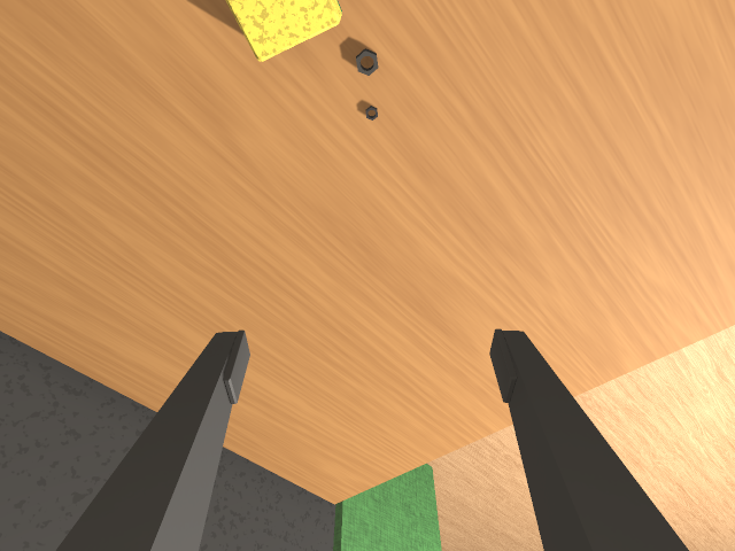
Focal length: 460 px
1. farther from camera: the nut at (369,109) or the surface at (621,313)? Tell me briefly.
The surface at (621,313) is the farther one.
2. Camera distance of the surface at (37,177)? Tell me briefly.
About 16.7 inches from the camera.
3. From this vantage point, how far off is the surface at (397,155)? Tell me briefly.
Roughly 16.2 inches from the viewpoint.
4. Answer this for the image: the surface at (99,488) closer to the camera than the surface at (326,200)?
nope
